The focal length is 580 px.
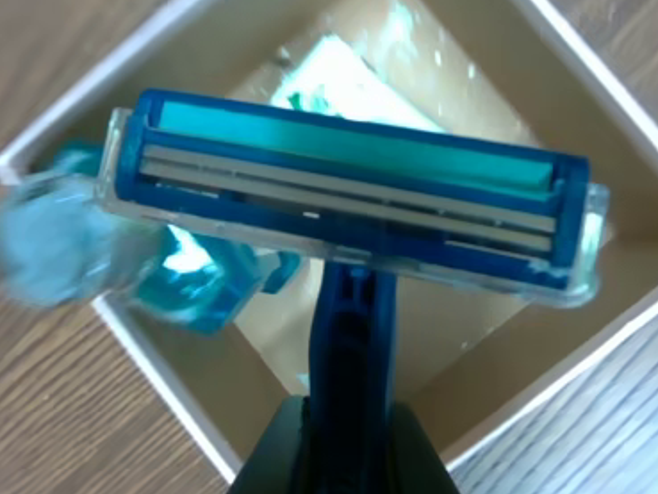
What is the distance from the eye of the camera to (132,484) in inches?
12.58

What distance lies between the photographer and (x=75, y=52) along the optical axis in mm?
313

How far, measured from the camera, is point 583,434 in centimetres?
29.0

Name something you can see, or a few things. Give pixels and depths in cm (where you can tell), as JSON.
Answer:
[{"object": "blue razor", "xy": [348, 193], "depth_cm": 7.0}, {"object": "clear blue bottle", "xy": [197, 282]}]

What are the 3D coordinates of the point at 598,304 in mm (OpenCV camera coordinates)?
(105, 22, 224)

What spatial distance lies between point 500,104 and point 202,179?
24.3 centimetres

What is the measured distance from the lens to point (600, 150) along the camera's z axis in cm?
22.5

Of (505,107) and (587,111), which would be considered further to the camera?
(505,107)

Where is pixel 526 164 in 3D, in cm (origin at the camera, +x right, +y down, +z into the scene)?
(2.3, -0.9, 6.6)

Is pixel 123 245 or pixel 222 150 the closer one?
pixel 222 150

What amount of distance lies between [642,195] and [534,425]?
134mm

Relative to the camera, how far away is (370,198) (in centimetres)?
6.9

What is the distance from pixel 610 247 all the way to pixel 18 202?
0.827ft

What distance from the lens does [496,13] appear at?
0.703ft

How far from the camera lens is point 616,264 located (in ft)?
0.81

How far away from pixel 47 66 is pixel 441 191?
31.3 centimetres

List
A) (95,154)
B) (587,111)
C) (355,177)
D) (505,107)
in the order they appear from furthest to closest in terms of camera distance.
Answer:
1. (505,107)
2. (587,111)
3. (95,154)
4. (355,177)

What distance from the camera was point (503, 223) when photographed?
66 mm
